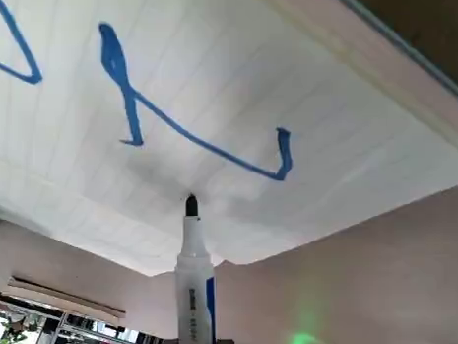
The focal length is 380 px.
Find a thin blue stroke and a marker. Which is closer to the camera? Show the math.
Thin blue stroke: pixel (114, 62), depth: about 9.2 cm
Marker: pixel (195, 269), depth: about 13.3 cm
Depths: 9.2 < 13.3
Answer: thin blue stroke
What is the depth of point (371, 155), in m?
0.100
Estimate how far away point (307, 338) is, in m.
0.462
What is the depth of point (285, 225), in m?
0.152
